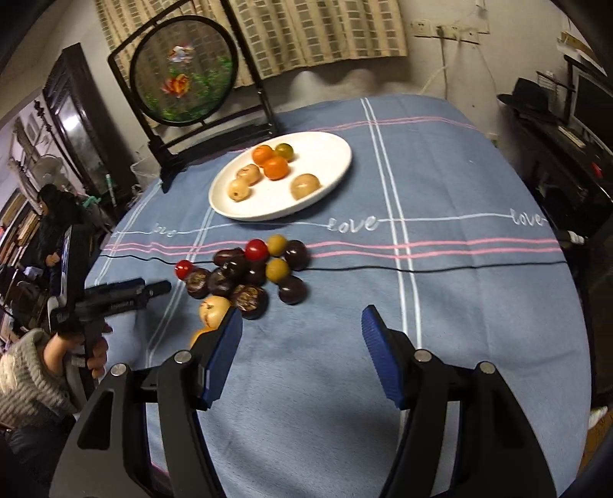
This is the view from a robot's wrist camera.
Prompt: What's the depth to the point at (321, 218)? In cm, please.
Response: 32.2 cm

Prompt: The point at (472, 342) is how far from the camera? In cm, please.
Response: 15.8 cm

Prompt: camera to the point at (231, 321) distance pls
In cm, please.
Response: 10.1 cm

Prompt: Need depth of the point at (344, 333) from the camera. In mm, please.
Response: 211 mm

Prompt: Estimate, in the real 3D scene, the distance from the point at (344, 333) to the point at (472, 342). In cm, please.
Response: 12.3 cm

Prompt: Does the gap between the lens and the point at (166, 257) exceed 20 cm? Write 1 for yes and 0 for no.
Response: 1

